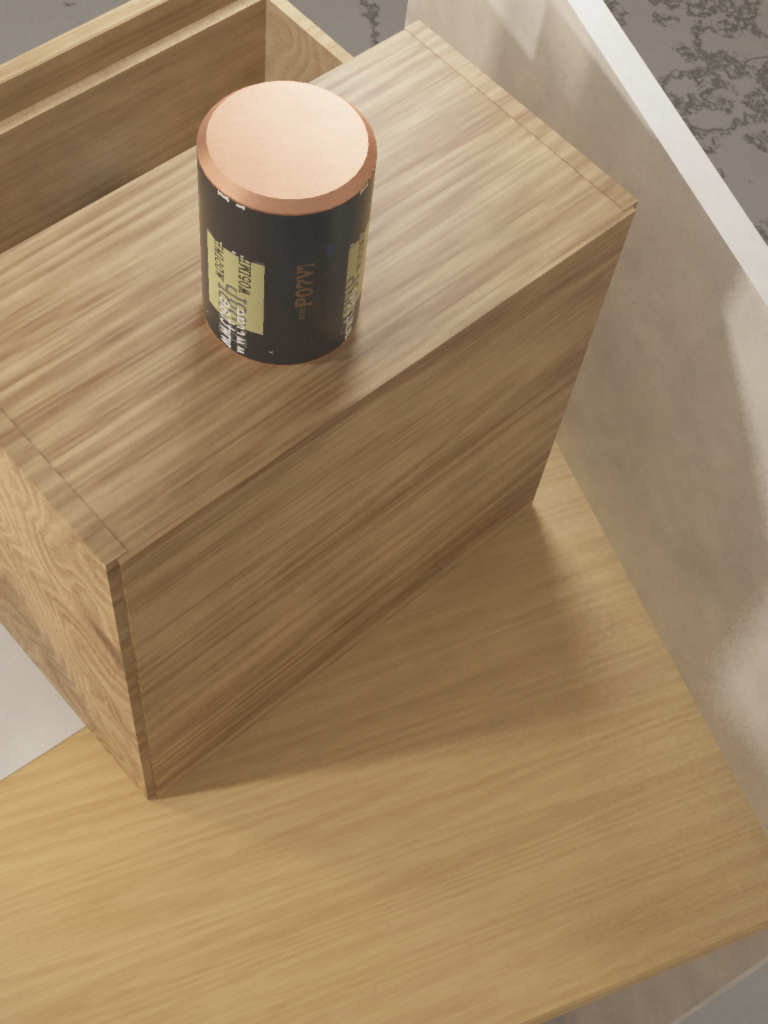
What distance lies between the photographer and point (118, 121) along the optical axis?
2.658ft

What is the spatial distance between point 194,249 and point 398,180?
0.113 m

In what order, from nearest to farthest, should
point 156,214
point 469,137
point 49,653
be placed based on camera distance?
point 156,214
point 469,137
point 49,653

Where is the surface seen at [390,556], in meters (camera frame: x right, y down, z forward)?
(0.004, 0.027, 0.830)

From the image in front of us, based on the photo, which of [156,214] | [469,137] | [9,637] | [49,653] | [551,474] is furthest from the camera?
[551,474]

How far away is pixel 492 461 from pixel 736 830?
27.9cm

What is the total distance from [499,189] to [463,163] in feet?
0.080

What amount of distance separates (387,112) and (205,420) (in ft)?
0.711

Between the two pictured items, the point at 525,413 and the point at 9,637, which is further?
the point at 9,637

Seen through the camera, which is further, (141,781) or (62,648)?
(141,781)

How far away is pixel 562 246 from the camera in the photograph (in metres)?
0.695

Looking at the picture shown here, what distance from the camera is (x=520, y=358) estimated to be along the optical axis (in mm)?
747

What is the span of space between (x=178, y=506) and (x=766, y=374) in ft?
1.044

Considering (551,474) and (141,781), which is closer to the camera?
(141,781)

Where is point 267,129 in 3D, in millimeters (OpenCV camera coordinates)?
(-48, -156, 567)

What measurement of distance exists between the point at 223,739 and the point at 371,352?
12.15 inches

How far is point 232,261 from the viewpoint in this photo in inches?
23.03

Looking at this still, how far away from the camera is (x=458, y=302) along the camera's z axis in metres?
0.671

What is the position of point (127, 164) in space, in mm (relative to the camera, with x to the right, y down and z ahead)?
(-156, -211, 843)

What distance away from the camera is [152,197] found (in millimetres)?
688

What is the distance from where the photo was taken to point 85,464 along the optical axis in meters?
0.607

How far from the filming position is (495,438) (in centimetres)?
81.2

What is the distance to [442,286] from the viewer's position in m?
0.675
